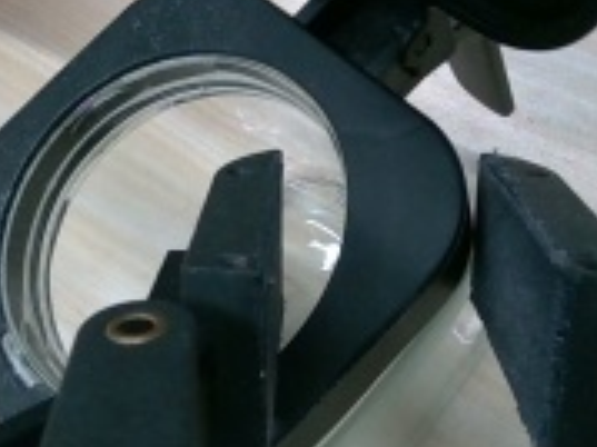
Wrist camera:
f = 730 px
Looking through the camera, the point at x=265, y=11 is about 4.5 in away.
The estimated distance from the point at x=351, y=201 to the point at x=295, y=1 is 5.4 in.
Of the point at x=205, y=321 and the point at x=298, y=78, the more distant from the viewpoint is the point at x=298, y=78.
In this photo, of the point at x=45, y=361 and the point at x=571, y=175, the more distant one is the point at x=571, y=175.
A string stretched from the point at x=205, y=321 to the point at x=571, y=175 would measure 5.1 in.
From the lens, the point at x=351, y=201 is about 3.9 in away.
The point at x=295, y=1 appears at a camera distance of 8.6 in.
